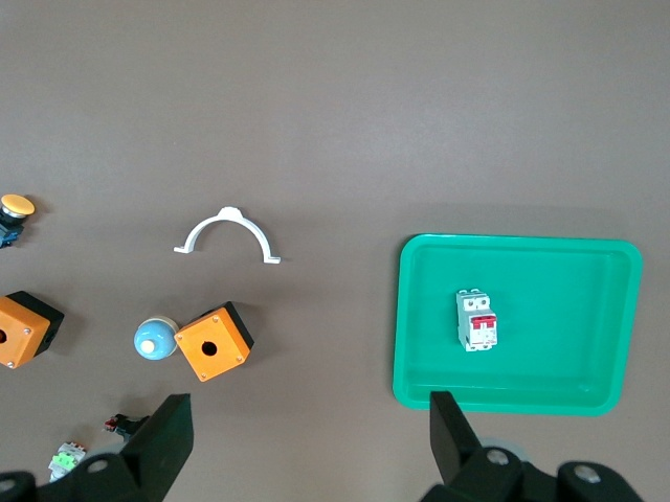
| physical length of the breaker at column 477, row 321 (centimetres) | 8.5 |
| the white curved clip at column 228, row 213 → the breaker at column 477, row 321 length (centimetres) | 36.8 |
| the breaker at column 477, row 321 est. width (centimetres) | 5.1 |
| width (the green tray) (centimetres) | 33.0 |
